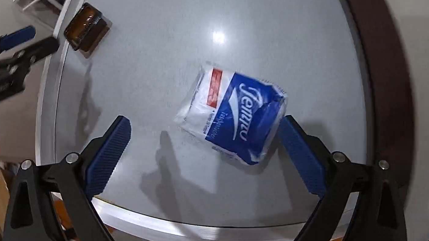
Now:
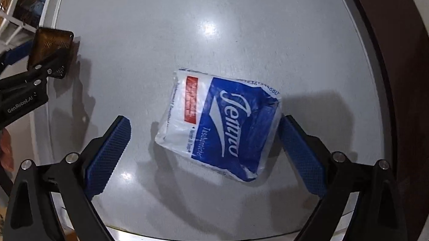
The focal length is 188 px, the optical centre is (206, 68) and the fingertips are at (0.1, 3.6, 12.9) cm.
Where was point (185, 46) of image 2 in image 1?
[207, 42]
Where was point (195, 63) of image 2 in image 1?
[214, 59]
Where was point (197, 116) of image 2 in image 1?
[218, 101]
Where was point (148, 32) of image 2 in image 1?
[176, 25]
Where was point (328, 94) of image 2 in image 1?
[322, 103]
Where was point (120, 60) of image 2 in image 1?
[147, 46]
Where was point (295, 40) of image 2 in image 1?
[301, 53]
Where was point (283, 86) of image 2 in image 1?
[286, 90]
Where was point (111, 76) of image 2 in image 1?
[136, 59]
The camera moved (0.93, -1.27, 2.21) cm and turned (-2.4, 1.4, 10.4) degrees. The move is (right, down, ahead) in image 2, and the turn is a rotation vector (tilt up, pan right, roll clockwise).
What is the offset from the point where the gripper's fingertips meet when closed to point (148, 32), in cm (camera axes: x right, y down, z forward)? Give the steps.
In image 1: (176, 25)
Lens distortion: too large to triangulate
Depth by eye ≈ 15.9 cm
Right of the camera ≈ -5.1 cm
Down from the camera ≈ -3.2 cm
Offset = (right, down, depth) - fingertips = (-5.1, -3.2, 15.9) - (0.1, 3.6, 12.9) = (-5.2, -6.8, 3.0) cm
Between the fingers? no
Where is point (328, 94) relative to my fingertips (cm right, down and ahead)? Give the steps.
In image 1: (322, 103)
Lens distortion: too large to triangulate
Depth by eye ≈ 11.1 cm
Right of the camera ≈ 8.6 cm
Down from the camera ≈ 1.9 cm
Offset = (right, down, depth) - fingertips = (8.6, 1.9, 11.1) - (0.1, 3.6, 12.9) = (8.5, -1.7, -1.8) cm
Between the fingers? no
